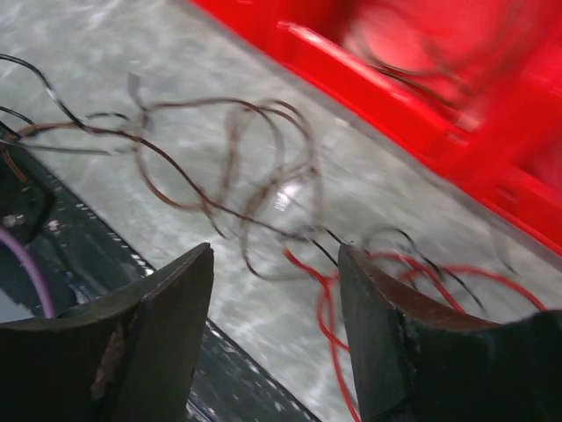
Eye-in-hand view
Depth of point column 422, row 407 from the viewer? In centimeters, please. 6.2 cm.
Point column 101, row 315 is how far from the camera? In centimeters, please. 7.2 cm.
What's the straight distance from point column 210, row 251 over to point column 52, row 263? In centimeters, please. 22.8 cm.
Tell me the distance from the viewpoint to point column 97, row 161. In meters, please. 0.269 m.
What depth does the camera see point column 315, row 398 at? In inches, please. 9.5 in.
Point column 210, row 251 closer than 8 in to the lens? Yes.
